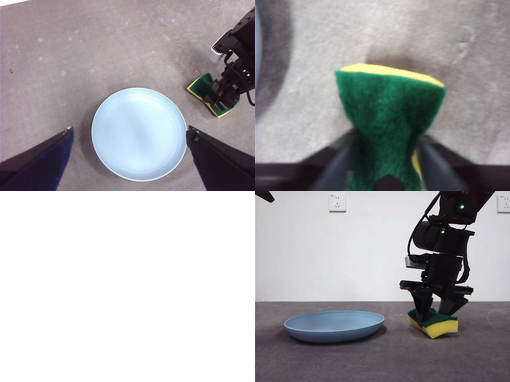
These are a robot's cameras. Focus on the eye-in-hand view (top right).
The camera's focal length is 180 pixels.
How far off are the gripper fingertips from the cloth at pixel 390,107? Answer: 0.027m
